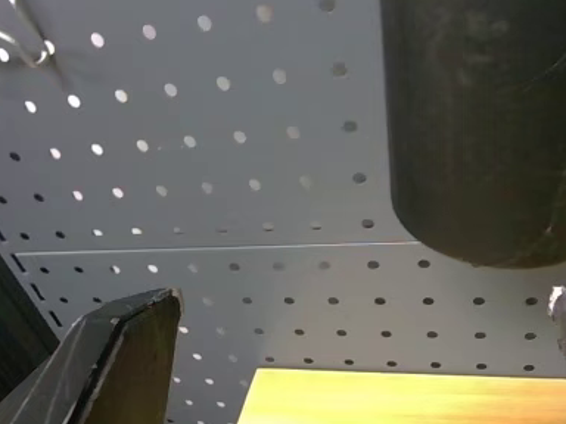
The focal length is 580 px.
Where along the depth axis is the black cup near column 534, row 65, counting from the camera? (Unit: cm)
Close to 11.4 cm.
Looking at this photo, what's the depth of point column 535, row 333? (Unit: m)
Maybe 0.280 m.
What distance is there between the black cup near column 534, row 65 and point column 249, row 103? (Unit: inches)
Best guess: 5.8 in.
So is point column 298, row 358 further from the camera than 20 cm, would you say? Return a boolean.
True
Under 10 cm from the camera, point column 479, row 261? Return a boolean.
False
